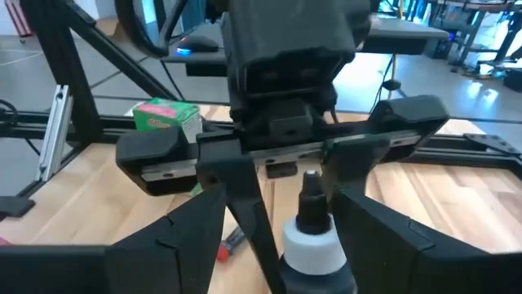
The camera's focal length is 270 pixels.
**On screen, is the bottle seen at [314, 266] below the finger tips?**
yes

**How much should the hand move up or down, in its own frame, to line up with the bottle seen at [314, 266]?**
down 4.7 cm

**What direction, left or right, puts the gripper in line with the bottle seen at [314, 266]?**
right

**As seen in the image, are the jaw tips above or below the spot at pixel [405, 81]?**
below

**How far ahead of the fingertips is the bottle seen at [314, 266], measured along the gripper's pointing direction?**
approx. 0.8 cm

